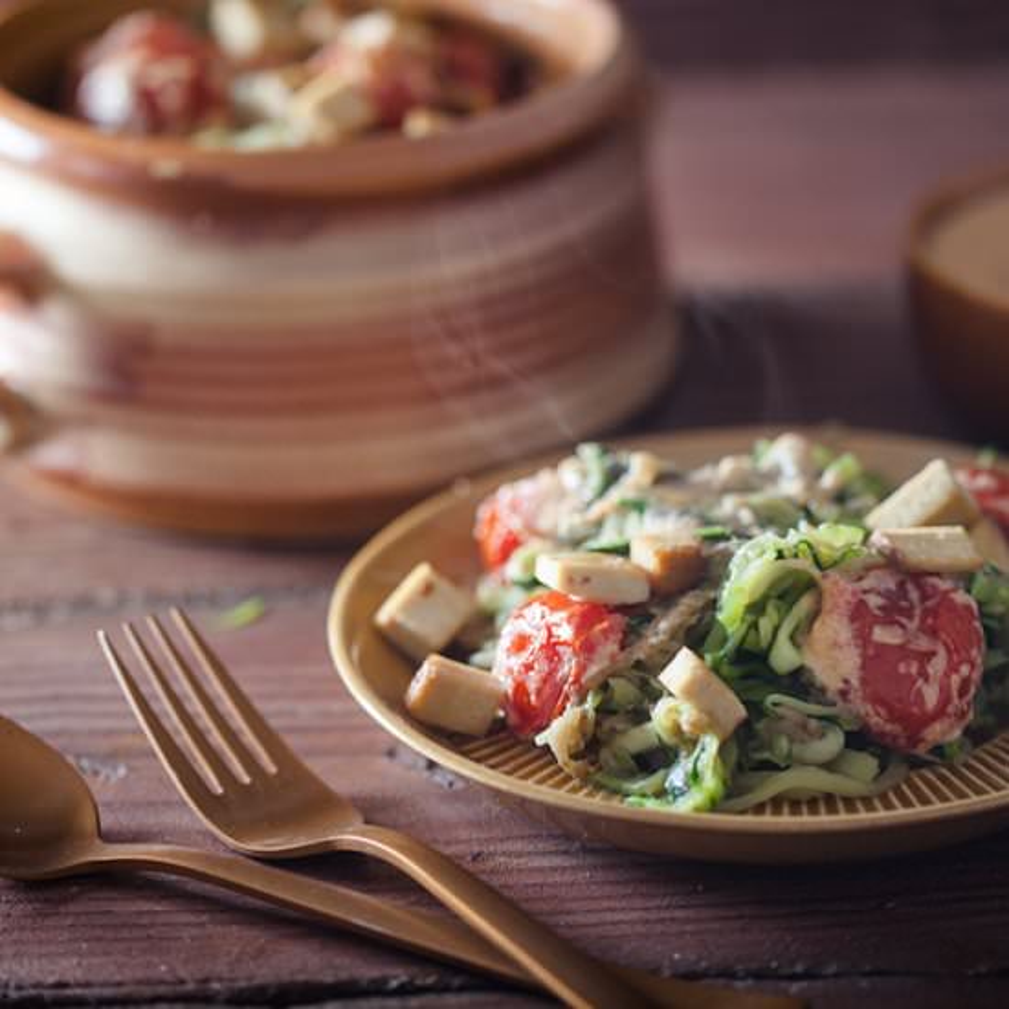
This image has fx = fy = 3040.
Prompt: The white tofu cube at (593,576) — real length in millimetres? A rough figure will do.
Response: about 18 millimeters

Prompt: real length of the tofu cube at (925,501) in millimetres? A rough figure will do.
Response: about 17 millimeters

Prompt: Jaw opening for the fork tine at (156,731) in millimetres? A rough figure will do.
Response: about 3 millimeters

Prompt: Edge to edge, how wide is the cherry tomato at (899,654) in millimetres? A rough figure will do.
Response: about 26 millimeters

